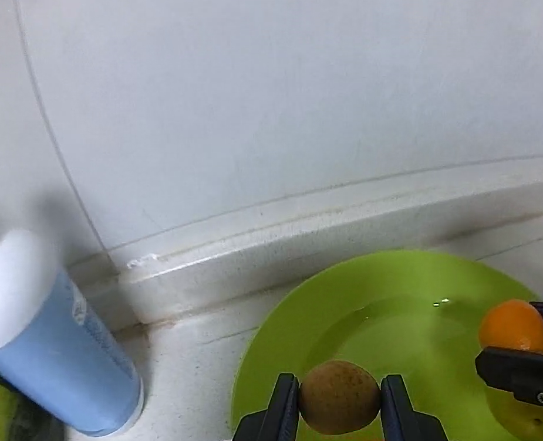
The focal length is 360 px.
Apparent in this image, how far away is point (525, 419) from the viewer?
0.12 meters

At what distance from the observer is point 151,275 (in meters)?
0.22

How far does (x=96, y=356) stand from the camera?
0.15m

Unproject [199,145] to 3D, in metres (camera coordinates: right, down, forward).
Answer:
(-0.041, -0.042, 0.196)

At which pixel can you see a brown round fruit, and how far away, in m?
(339, 397), 0.098 m

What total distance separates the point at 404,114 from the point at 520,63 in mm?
105

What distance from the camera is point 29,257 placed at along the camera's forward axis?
0.12 meters

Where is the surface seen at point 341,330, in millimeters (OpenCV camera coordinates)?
(42, 67, 209)

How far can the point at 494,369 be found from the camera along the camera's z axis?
0.364 feet

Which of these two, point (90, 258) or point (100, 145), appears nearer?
point (100, 145)

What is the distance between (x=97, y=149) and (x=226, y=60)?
8.1 centimetres

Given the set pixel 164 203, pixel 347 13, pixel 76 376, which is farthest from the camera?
pixel 164 203

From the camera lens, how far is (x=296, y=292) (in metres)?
0.22

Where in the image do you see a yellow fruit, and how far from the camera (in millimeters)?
[535,426], 118 millimeters

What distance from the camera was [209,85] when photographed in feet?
0.58

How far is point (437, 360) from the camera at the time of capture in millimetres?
187

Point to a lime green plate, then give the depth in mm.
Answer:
[402,282], 226 mm

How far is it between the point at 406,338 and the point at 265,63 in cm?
18.0

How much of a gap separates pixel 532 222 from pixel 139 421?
14.62 inches

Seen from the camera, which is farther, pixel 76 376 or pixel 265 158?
pixel 265 158
